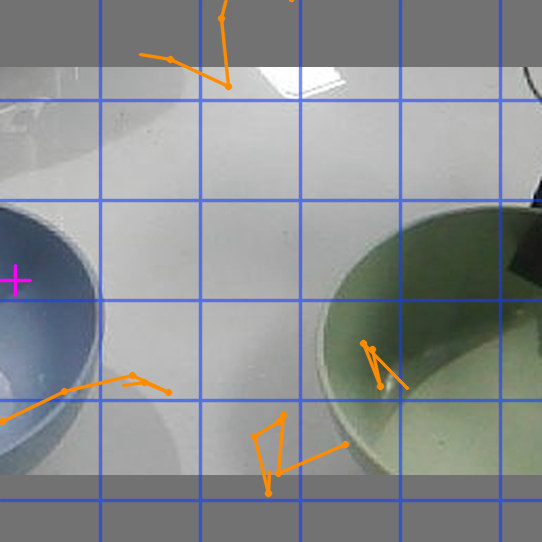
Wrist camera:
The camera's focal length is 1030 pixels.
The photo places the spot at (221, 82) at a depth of 55.5 cm.
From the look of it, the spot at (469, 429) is 40.1 cm from the camera.
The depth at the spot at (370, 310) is 39.5 cm.
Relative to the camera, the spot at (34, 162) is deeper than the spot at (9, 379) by 9.3 cm.
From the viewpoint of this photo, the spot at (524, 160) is 52.1 cm away.
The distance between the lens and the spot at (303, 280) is 46.1 cm.
